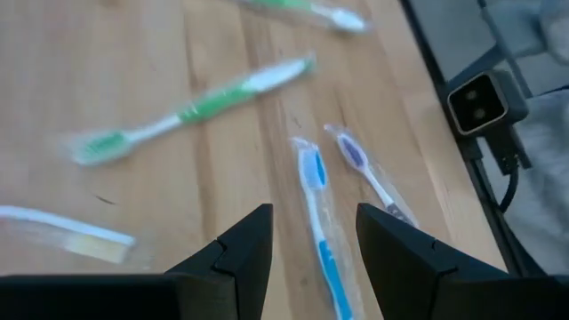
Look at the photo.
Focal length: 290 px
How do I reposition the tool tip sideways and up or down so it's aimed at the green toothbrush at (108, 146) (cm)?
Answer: 12.3 to the left / 0.4 up
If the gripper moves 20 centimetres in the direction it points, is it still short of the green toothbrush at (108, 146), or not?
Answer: No
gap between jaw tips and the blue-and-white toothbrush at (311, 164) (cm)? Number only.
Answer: 10.8
